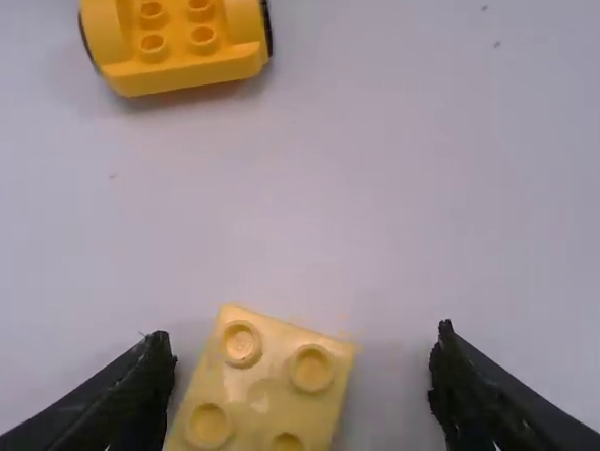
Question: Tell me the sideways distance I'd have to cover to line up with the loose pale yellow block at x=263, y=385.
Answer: Just about 0.007 m to the left.

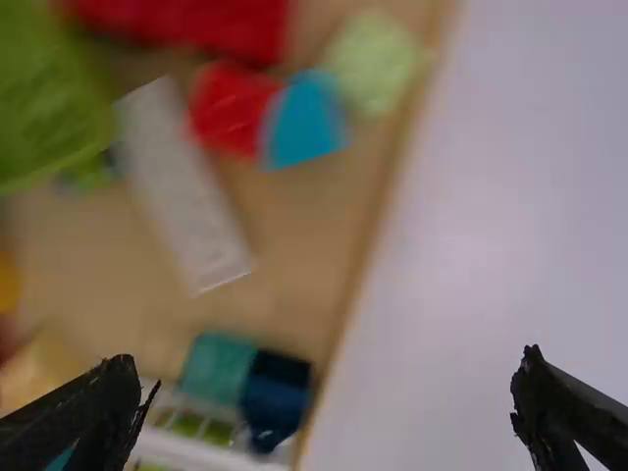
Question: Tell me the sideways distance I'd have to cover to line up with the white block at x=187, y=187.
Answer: Just about 0.063 m to the left.

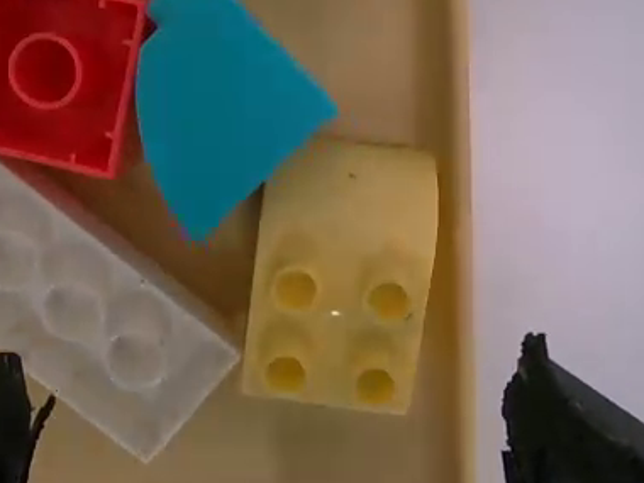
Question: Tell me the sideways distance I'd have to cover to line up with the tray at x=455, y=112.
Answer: Just about 0.039 m to the right.

